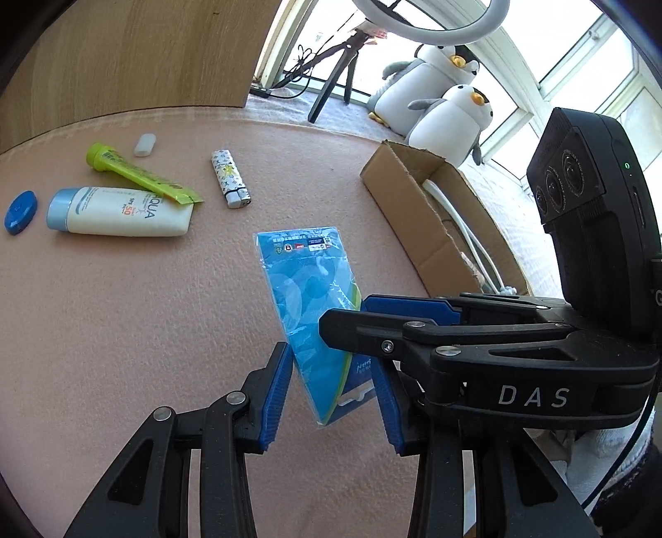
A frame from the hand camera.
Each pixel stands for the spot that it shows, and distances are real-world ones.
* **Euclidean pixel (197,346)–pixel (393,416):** 15cm
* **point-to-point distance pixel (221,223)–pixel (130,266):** 9cm
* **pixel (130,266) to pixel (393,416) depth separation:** 9cm
